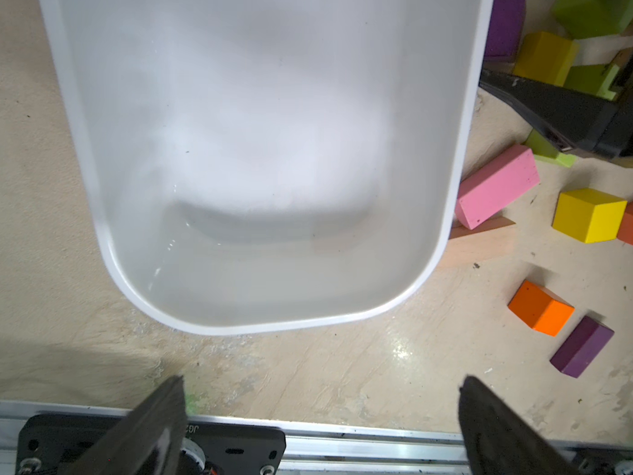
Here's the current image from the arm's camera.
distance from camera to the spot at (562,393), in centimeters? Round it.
The depth is 35 cm.
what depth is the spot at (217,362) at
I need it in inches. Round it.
Around 10 in.
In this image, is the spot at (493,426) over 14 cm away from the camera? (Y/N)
N
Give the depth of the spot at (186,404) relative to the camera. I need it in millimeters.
256 mm.
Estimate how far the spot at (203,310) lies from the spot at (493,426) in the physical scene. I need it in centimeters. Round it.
The distance is about 13 cm.
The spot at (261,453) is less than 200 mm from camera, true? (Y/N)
N
